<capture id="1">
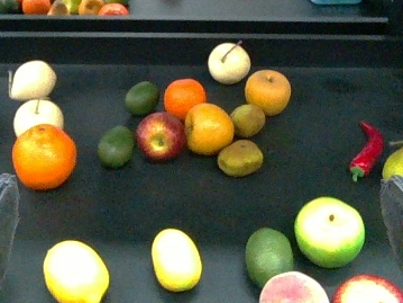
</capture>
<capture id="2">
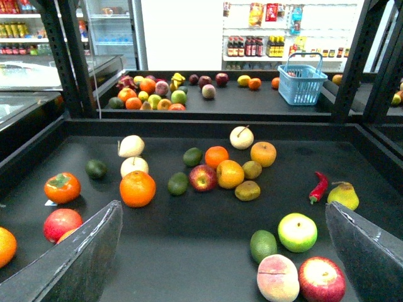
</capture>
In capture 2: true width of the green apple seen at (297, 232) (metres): 0.08
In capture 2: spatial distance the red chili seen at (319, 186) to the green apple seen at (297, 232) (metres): 0.25
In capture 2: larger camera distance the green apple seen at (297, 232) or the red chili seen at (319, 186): red chili
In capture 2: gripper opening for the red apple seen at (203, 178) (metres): 0.08
